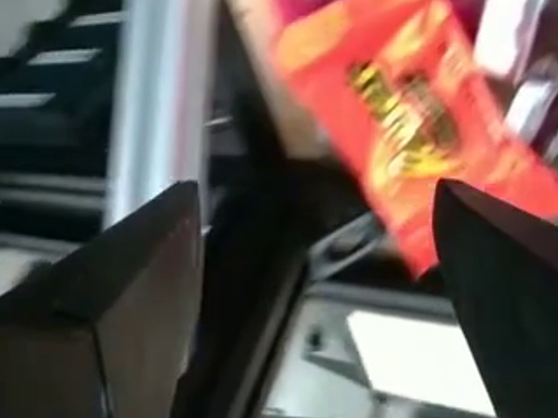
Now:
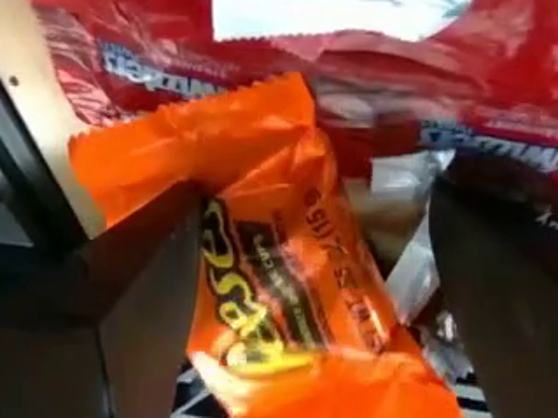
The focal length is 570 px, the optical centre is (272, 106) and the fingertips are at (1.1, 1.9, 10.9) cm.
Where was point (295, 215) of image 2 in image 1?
[434, 61]
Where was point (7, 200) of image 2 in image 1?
[235, 121]
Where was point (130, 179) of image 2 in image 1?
[315, 56]
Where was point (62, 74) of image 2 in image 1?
out of view
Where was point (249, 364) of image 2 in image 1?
[406, 164]
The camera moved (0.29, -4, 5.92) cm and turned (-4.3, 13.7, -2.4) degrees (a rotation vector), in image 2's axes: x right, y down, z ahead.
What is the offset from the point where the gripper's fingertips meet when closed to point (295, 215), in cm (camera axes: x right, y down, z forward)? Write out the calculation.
Same point in image 1: (434, 61)
Lens distortion: small
Without the rotation = (434, 61) rotated by (4.3, -13.7, 2.4) degrees = (297, 24)
Disparity in y = 24 - 215 = -191 px
Pixels from centre = 24 - 106 = -82 px
Depth = (focal length * move down - pixels from centre * move ahead) / disparity = (570 * (-4) - (-82) * 5.92) / (-191) = (-2280 - (-485.44)) / (-191) = -1794.56 / (-191) = 9.4 cm
Right of the camera = (x - centre x) * depth / focal length = (295 - 272) * 9.4 / 570 = 0.4 cm
Down from the camera = (y - centre y) * depth / focal length = (215 - 106) * 9.4 / 570 = 1.8 cm
From the fingertips = (right, down, depth) - fingertips = (0.4, 1.8, 9.4) - (1.1, 1.9, 10.9) = (-0.7, -0.1, -1.5) cm
Would closing now pinch that exact spot? yes
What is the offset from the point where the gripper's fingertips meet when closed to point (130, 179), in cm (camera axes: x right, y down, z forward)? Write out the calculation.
Same point in image 1: (315, 56)
Lens distortion: small
Without the rotation = (315, 56) rotated by (4.3, -13.7, 2.4) degrees = (181, 11)
Disparity in y = 11 - 179 = -168 px
Pixels from centre = 11 - 106 = -95 px
Depth = (focal length * move down - pixels from centre * move ahead) / disparity = (570 * (-4) - (-95) * 5.92) / (-168) = (-2280 - (-562.4)) / (-168) = -1717.6 / (-168) = 10.2 cm
Right of the camera = (x - centre x) * depth / focal length = (130 - 272) * 10.2 / 570 = -2.5 cm
Down from the camera = (y - centre y) * depth / focal length = (179 - 106) * 10.2 / 570 = 1.3 cm
From the fingertips = (right, down, depth) - fingertips = (-2.5, 1.3, 10.2) - (1.1, 1.9, 10.9) = (-3.6, -0.6, -0.7) cm
Would closing now pinch that exact spot? maybe
